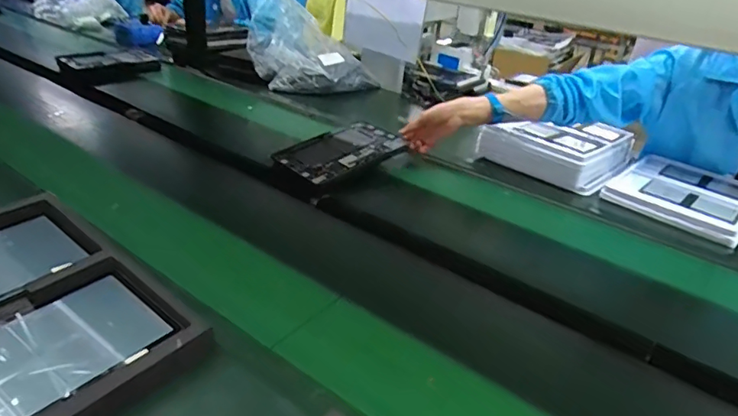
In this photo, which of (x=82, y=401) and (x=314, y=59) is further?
(x=314, y=59)

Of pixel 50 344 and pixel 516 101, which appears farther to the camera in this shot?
pixel 516 101

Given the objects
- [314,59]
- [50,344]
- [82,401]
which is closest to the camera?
[82,401]

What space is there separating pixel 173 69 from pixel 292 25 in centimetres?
36.4

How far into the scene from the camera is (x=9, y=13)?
1.811 metres

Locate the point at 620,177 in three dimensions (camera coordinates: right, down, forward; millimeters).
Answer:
(572, -69, 1154)

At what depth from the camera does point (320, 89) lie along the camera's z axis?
4.603 ft

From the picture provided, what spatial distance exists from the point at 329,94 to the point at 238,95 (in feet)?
0.915

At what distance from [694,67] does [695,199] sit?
273 millimetres

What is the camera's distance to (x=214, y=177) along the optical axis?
1608mm

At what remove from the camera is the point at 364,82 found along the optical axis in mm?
1503

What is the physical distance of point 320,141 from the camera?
106.3 centimetres

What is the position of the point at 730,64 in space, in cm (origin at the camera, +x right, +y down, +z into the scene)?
(72.8, -28.8, 102.3)

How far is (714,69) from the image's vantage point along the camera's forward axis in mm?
1035

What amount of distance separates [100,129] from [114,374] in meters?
0.875

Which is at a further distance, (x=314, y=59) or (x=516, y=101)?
(x=314, y=59)

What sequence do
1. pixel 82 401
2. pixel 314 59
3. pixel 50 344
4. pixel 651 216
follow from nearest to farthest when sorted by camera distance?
pixel 82 401 < pixel 50 344 < pixel 651 216 < pixel 314 59

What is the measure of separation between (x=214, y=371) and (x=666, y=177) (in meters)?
1.059

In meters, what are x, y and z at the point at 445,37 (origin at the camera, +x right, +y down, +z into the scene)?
(0.247, -0.552, 1.648)

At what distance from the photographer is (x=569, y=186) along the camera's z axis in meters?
1.042

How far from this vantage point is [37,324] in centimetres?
58.1

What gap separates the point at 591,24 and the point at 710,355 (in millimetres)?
774

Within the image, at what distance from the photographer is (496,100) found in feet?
3.430
